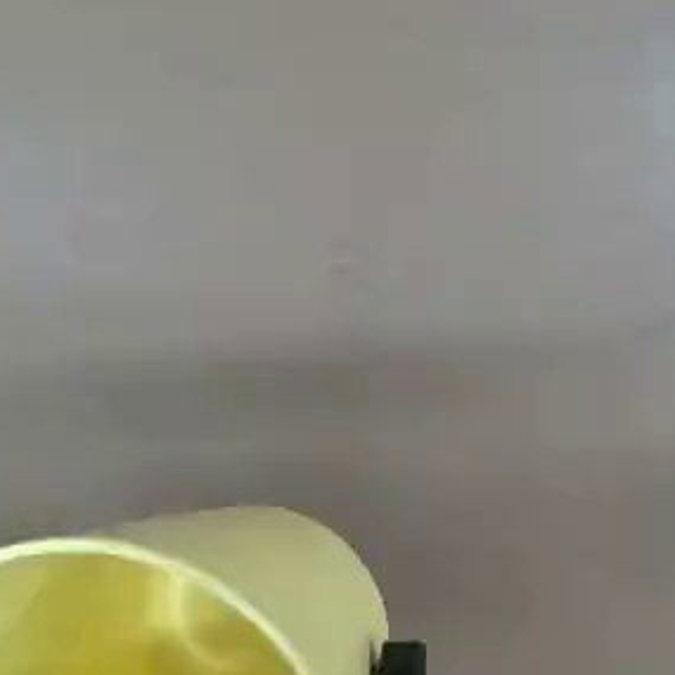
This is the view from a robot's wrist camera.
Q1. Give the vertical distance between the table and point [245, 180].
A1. It's 0 millimetres up.

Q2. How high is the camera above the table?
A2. The camera is at 341 millimetres.

